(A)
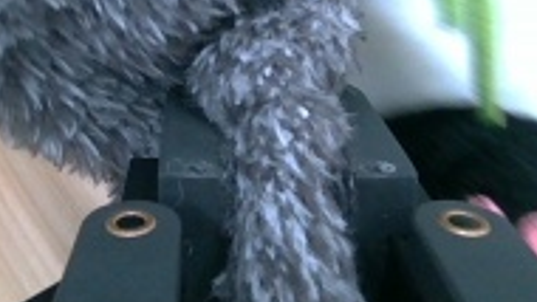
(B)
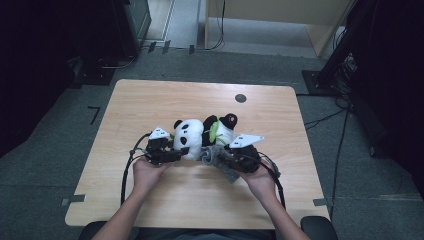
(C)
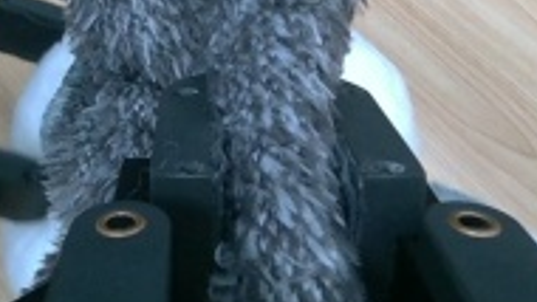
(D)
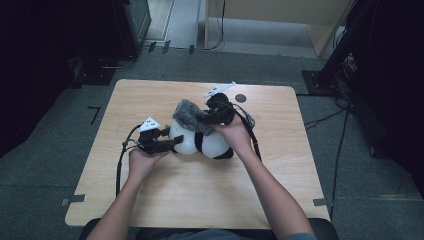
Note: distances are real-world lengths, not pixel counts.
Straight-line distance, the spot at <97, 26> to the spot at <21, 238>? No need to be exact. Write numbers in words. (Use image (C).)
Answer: One hundred one millimetres
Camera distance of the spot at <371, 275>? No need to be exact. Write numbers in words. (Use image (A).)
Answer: Eighty millimetres
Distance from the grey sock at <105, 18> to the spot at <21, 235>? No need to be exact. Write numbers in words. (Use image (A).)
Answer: One hundred twenty-seven millimetres
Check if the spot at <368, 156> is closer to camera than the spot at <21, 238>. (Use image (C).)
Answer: Yes
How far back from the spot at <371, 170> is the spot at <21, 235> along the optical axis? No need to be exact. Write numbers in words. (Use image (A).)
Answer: One hundred fifteen millimetres
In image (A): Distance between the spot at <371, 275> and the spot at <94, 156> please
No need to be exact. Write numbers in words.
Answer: Forty-seven millimetres
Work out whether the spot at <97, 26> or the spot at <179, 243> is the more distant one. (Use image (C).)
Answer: The spot at <97, 26>
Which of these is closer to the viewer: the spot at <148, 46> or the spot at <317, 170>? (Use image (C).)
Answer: The spot at <317, 170>
